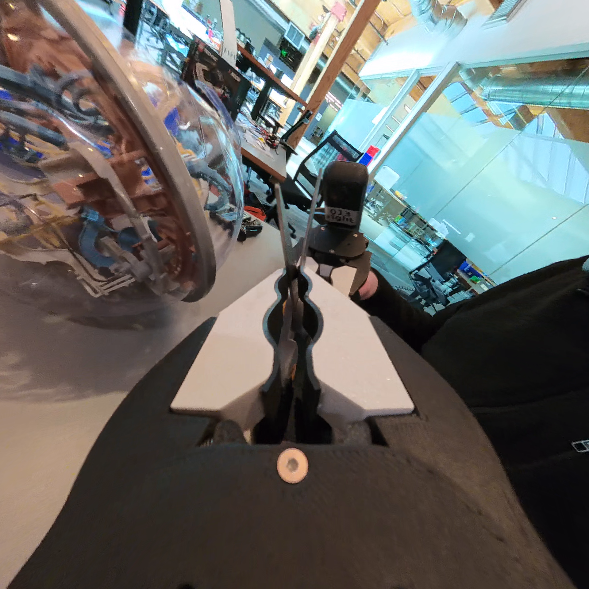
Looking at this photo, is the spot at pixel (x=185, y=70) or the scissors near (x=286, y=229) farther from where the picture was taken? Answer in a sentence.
In this photo, of the spot at pixel (x=185, y=70) and the scissors near (x=286, y=229), the more distant one is the spot at pixel (x=185, y=70).

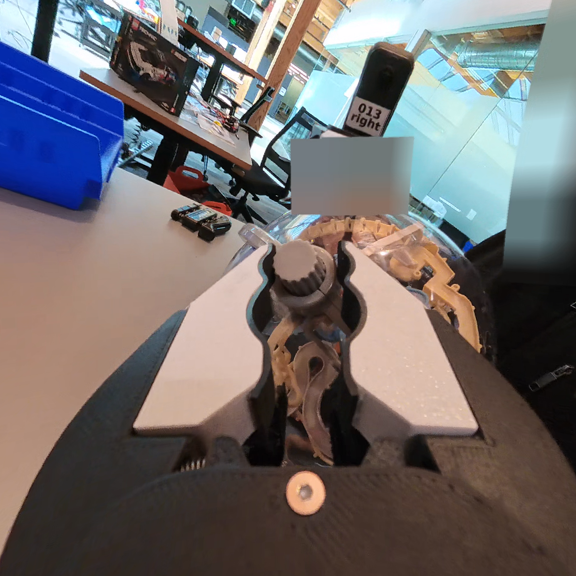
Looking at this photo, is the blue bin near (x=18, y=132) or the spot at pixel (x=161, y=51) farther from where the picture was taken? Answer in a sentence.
In this photo, of the blue bin near (x=18, y=132) and the spot at pixel (x=161, y=51), the more distant one is the spot at pixel (x=161, y=51).

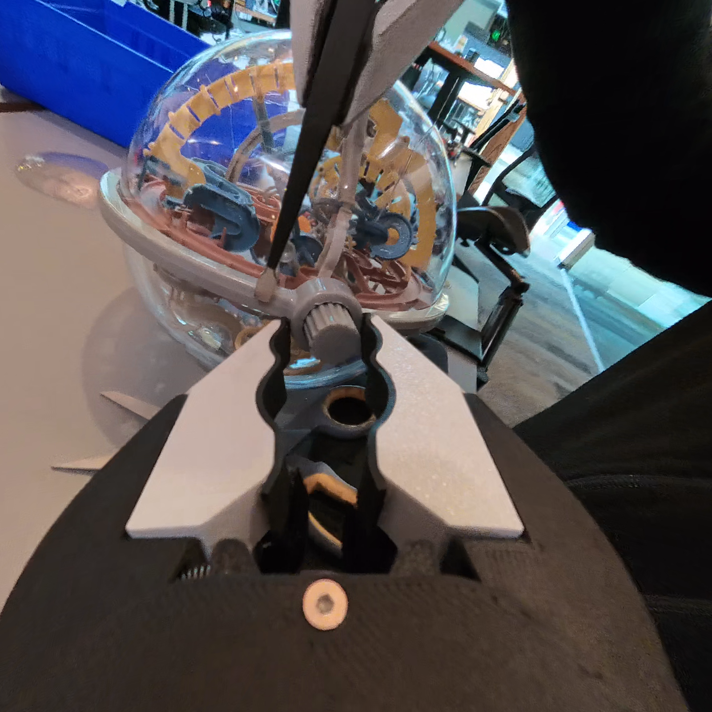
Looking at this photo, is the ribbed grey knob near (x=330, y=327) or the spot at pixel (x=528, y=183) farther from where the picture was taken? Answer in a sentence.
In this photo, of the ribbed grey knob near (x=330, y=327) and the spot at pixel (x=528, y=183), the more distant one is the spot at pixel (x=528, y=183).

